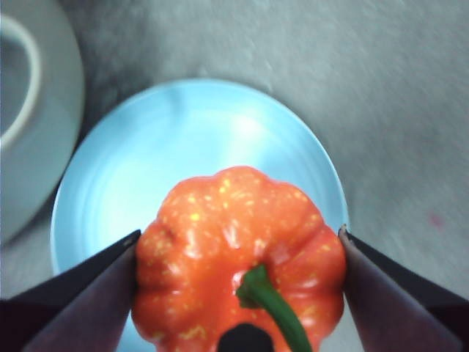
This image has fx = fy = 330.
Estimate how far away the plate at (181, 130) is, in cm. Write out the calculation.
True span ~ 18.7 cm
Edges: (60, 185), (321, 146)
Span in the image = sqrt((321 - 60)**2 + (185 - 146)**2) = 264 px
Depth = focal length * true span / span in the image = 330 * 18.7 / 264 = 23.4 cm
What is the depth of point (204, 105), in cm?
25.3
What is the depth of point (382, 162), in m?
0.26
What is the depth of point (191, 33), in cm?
27.7
